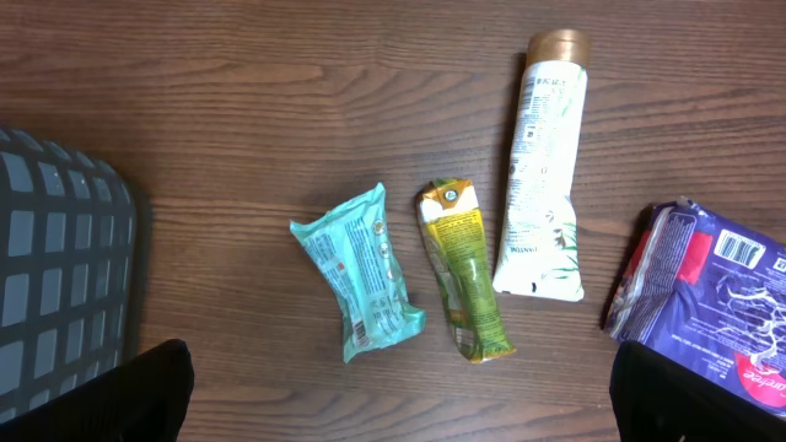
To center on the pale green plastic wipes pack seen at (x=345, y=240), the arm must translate left.
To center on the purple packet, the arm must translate right.
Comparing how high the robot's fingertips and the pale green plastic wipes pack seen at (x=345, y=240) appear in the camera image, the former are lower.
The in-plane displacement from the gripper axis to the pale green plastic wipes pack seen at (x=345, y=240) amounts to 4 centimeters left and 8 centimeters down.
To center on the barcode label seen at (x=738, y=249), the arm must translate right.
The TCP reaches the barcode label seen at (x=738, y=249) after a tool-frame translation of 25 centimeters right, 7 centimeters down and 17 centimeters forward.
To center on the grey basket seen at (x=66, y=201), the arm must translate left.
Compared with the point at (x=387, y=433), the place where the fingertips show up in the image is higher.
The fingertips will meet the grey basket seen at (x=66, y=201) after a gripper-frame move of 20 centimeters left, 2 centimeters down and 15 centimeters forward.
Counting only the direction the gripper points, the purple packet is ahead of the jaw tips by 16 centimeters.
